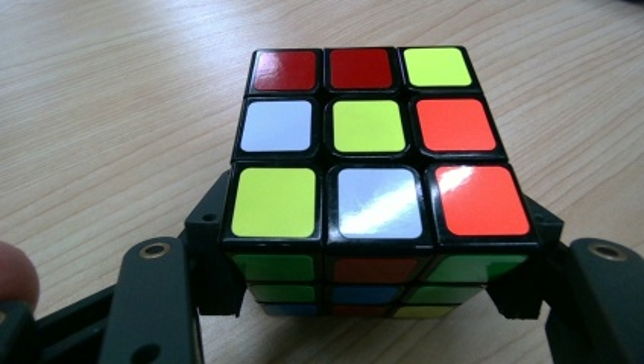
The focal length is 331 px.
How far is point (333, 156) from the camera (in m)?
0.067
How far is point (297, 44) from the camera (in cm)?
17.8
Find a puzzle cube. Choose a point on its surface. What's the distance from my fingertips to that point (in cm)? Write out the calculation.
Where the fingertips would meet: at (351, 188), depth ~ 11.2 cm
Puzzle cube: at (372, 152), depth ~ 6.7 cm
Ahead = object depth - fingertip depth = 6.7 - 11.2 = -4.5 cm
Right of the fingertips ~ 0.0 cm
Down from the fingertips ~ -0.8 cm
Distance = sqrt(ahead**2 + right**2 + down**2) = sqrt((-4.5)**2 + 0.0**2 + (-0.8)**2) = 4.6 cm
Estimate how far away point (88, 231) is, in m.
0.121
